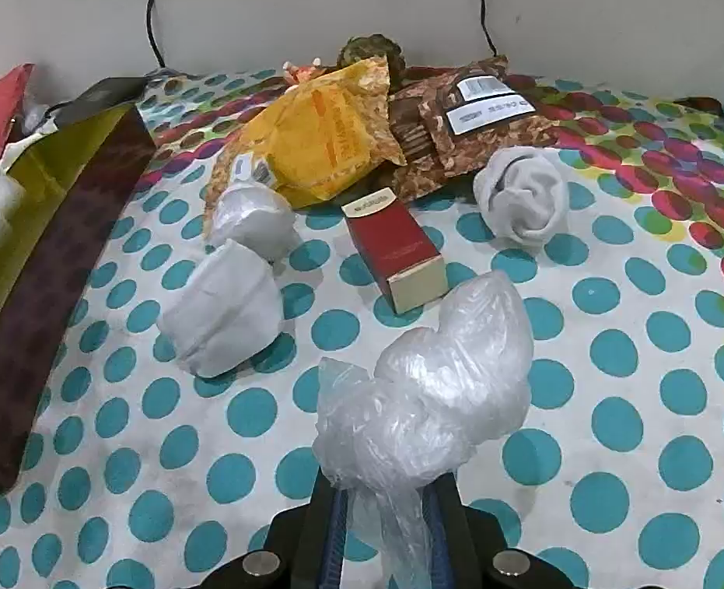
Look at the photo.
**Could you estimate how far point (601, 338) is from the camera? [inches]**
7.9 inches

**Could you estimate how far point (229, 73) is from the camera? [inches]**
19.5 inches

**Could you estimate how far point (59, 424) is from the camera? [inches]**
9.1 inches

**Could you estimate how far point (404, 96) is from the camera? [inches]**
12.2 inches

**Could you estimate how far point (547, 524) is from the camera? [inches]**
6.1 inches

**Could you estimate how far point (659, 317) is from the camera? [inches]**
7.9 inches

